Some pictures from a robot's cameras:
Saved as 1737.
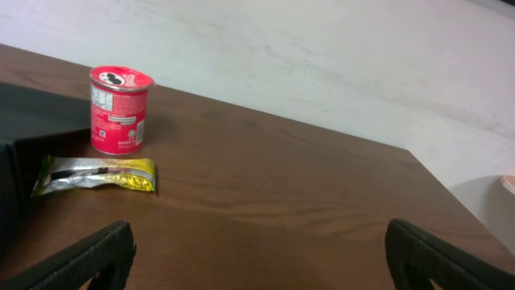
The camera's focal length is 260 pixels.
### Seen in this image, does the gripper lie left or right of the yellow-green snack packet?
right

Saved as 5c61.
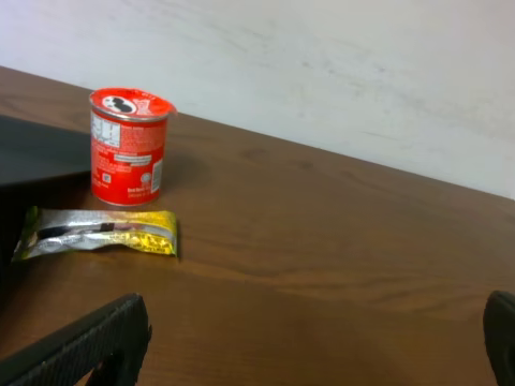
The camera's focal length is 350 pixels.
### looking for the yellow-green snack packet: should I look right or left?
left

